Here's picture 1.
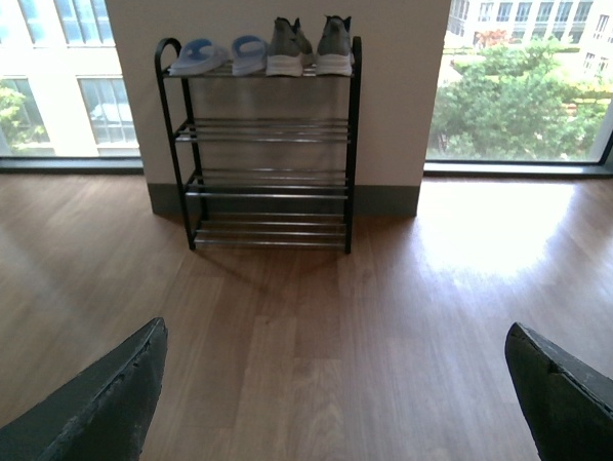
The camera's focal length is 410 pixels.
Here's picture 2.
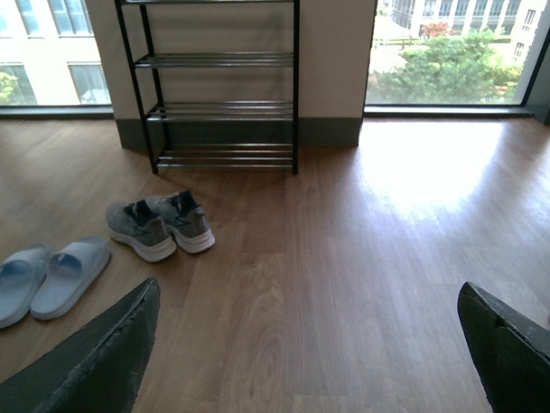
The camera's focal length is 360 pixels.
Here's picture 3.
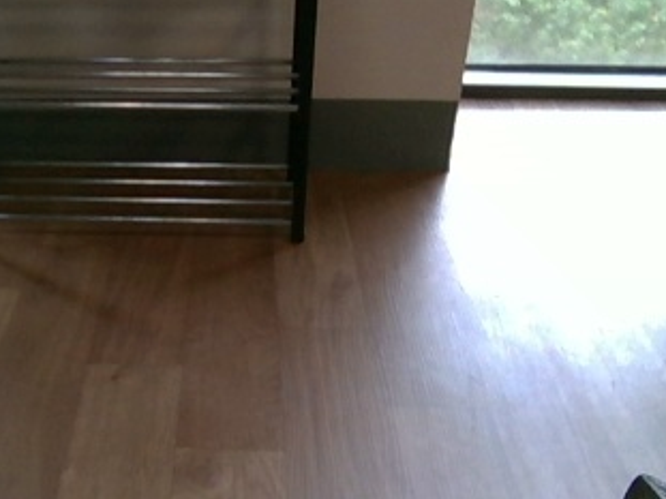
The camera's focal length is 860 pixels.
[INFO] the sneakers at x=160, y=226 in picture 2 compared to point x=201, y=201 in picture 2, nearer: the sneakers at x=160, y=226 in picture 2
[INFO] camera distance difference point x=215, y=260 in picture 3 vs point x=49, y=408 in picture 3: 30.0cm
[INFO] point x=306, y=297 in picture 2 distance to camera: 78.4cm
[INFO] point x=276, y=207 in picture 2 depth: 109.2cm
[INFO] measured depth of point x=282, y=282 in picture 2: 82.2cm
